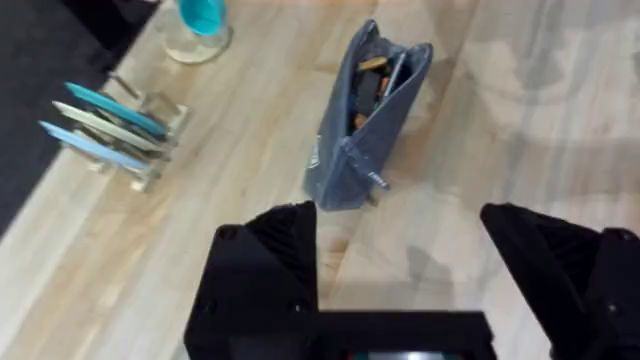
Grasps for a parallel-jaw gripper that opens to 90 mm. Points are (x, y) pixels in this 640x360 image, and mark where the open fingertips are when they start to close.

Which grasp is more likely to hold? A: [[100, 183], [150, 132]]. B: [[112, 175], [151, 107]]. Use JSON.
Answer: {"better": "B", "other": "slips"}

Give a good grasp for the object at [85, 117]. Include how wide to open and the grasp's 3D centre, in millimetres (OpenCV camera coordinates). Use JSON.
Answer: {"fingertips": [[56, 146], [112, 94]], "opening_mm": 81, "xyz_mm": [-256, -70, 402]}

